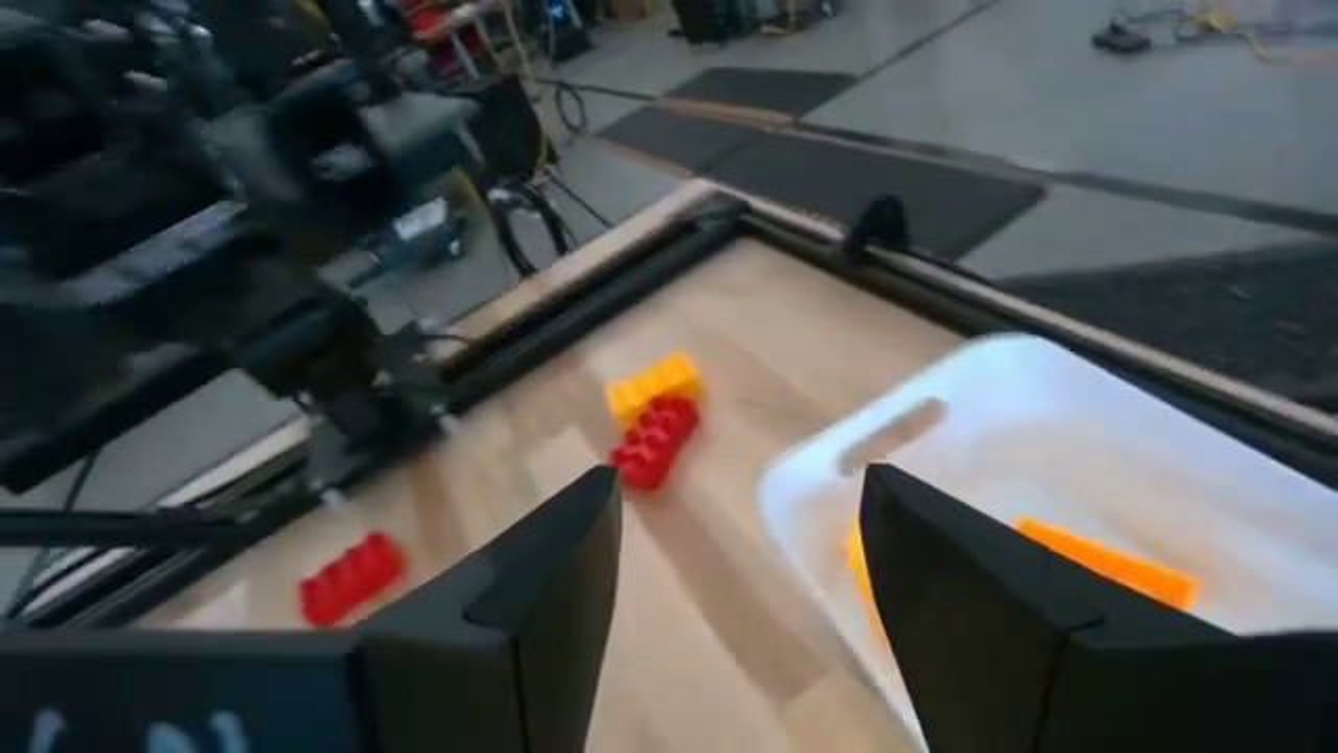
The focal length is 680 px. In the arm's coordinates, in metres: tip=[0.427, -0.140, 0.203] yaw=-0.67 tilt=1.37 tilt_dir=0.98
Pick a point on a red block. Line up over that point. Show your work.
Red block: at (642, 457)
Where the gripper would land: below the picture
Error right in the picture ~ -0.100 m
Error up in the picture ~ 0.237 m
Picture right, in the arm's axes = (cos(yaw), sin(yaw)) = (cos(-0.67), sin(-0.67)) = (0.784, -0.621)
Picture up, in the arm's axes = (-sin(yaw), cos(yaw)) = (0.621, 0.784)
Move = error right * picture right + error up * picture up = -0.100 * (0.784, -0.621) + 0.237 * (0.621, 0.784) = (0.069, 0.248) m
Target = tip + move = (0.427, -0.140) + (0.069, 0.248) = (0.496, 0.108) m
Distance to move = sqrt(0.069**2 + 0.248**2) = 0.257 m
Lined up before moving (within 0.02 m)? 0.257 >= 0.02, so no
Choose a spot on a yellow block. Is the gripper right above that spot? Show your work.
Yellow block: at (672, 377)
Where the gripper would land: below the picture
Error right in the picture ~ -0.079 m
Error up in the picture ~ 0.306 m
Picture right, in the arm's axes = (cos(yaw), sin(yaw)) = (cos(-0.67), sin(-0.67)) = (0.784, -0.621)
Picture up, in the arm's axes = (-sin(yaw), cos(yaw)) = (0.621, 0.784)
Move = error right * picture right + error up * picture up = -0.079 * (0.784, -0.621) + 0.306 * (0.621, 0.784) = (0.128, 0.289) m
Target = tip + move = (0.427, -0.140) + (0.128, 0.289) = (0.555, 0.149) m
Distance to move = sqrt(0.128**2 + 0.289**2) = 0.316 m
Lined up (within 0.02 m)? 0.316 >= 0.02, so no
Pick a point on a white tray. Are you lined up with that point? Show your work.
White tray: at (1052, 446)
Where the gripper would land: below the picture
Error right in the picture ~ 0.102 m
Error up in the picture ~ 0.150 m
Picture right, in the arm's axes = (cos(yaw), sin(yaw)) = (cos(-0.67), sin(-0.67)) = (0.784, -0.621)
Picture up, in the arm's axes = (-sin(yaw), cos(yaw)) = (0.621, 0.784)
Move = error right * picture right + error up * picture up = 0.102 * (0.784, -0.621) + 0.150 * (0.621, 0.784) = (0.173, 0.054) m
Target = tip + move = (0.427, -0.140) + (0.173, 0.054) = (0.600, -0.086) m
Distance to move = sqrt(0.173**2 + 0.054**2) = 0.181 m
Lined up (within 0.02 m)? 0.181 >= 0.02, so no
